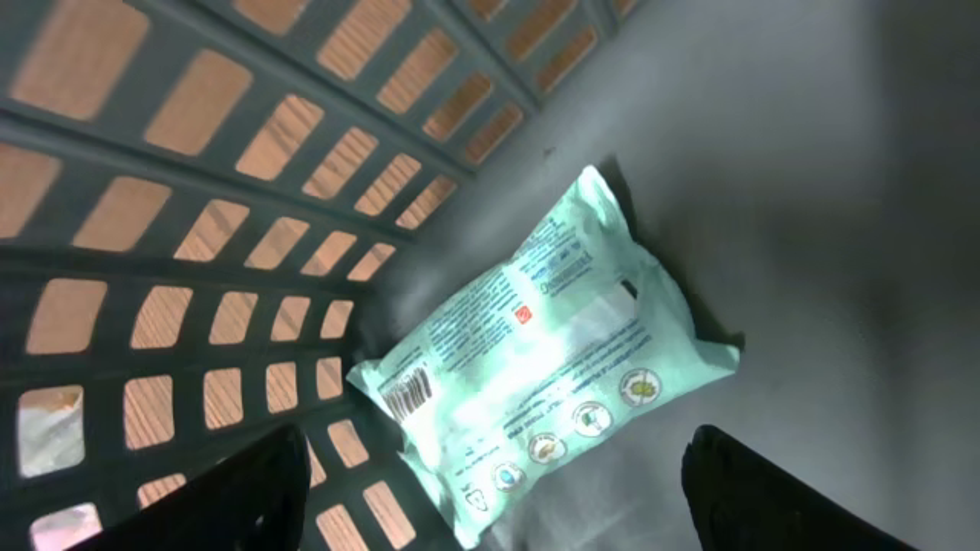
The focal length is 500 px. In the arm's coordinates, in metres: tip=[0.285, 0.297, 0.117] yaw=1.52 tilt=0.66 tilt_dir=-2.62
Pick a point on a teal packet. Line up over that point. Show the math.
Teal packet: pixel (556, 349)
Spot straight below the gripper: (577, 398)
Error right in the picture ~ -0.007 m
Error up in the picture ~ 0.016 m
Picture right, in the arm's axes = (cos(yaw), sin(yaw)) = (cos(1.52), sin(1.52)) = (0.051, 0.999)
Picture up, in the arm's axes = (-sin(yaw), cos(yaw)) = (-0.999, 0.051)
Move = error right * picture right + error up * picture up = -0.007 * (0.051, 0.999) + 0.016 * (-0.999, 0.051) = (-0.016, -0.006) m
Target = tip + move = (0.285, 0.297) + (-0.016, -0.006) = (0.269, 0.291) m
Distance to move = sqrt((-0.016)**2 + (-0.006)**2) = 0.017 m
Lined up before the move (within 0.02 m)? 0.017 < 0.02, so yes
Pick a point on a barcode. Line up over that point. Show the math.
Barcode: pixel (409, 395)
Spot straight below the gripper: (577, 398)
Error right in the picture ~ -0.066 m
Error up in the picture ~ -0.003 m
Picture right, in the arm's axes = (cos(yaw), sin(yaw)) = (cos(1.52), sin(1.52)) = (0.051, 0.999)
Picture up, in the arm's axes = (-sin(yaw), cos(yaw)) = (-0.999, 0.051)
Move = error right * picture right + error up * picture up = -0.066 * (0.051, 0.999) + (-0.003) * (-0.999, 0.051) = (0.000, -0.066) m
Target = tip + move = (0.285, 0.297) + (0.000, -0.066) = (0.285, 0.231) m
Distance to move = sqrt(0.000**2 + (-0.066)**2) = 0.066 m
Lined up before the move (within 0.02 m)? 0.066 >= 0.02, so no
